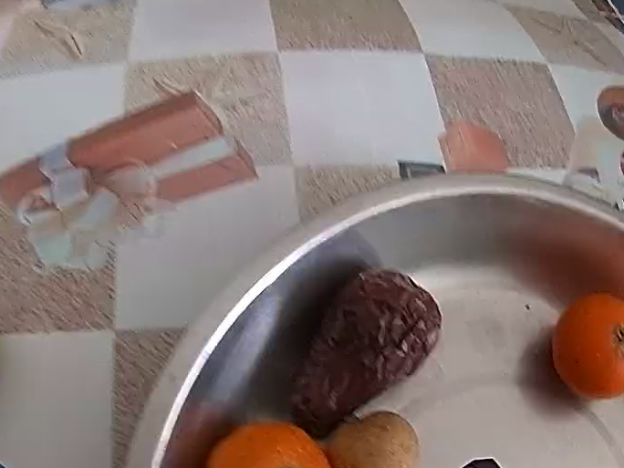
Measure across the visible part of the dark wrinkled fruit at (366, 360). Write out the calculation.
Actual size ≈ 2.9 cm
Edges: (318, 324), (397, 384)
Size in the image = √((397 − 318)² + (384 − 324)²) = 99 px
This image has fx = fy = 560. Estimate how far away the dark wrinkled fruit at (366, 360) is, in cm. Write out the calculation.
Depth = focal length × actual size / size in the image = 560 × 2.9 / 99 = 16.4 cm
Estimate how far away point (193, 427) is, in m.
0.15
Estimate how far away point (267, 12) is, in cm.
23.8
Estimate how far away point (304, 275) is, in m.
0.16
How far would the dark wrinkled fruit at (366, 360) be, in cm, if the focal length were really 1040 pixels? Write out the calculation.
Depth = focal length × actual size / size in the image = 1040 × 2.9 / 99 = 30.5 cm
